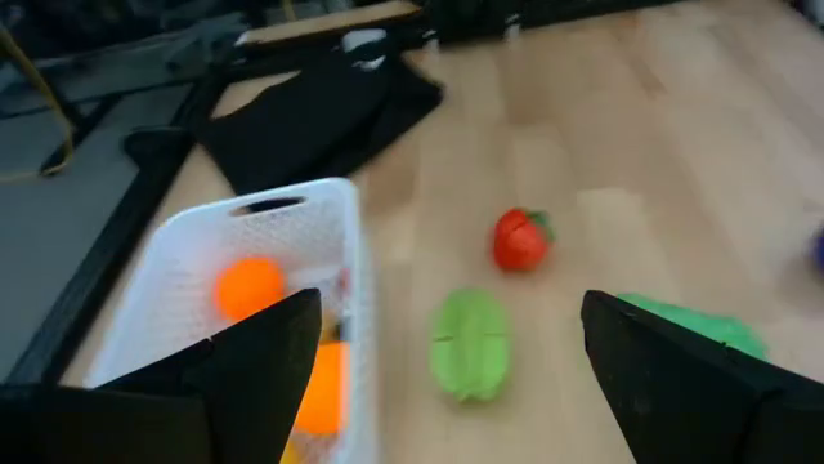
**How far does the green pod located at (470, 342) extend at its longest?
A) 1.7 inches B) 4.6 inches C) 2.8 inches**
C

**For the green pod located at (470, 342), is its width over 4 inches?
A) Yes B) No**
B

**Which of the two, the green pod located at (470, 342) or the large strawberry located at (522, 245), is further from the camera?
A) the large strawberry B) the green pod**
A

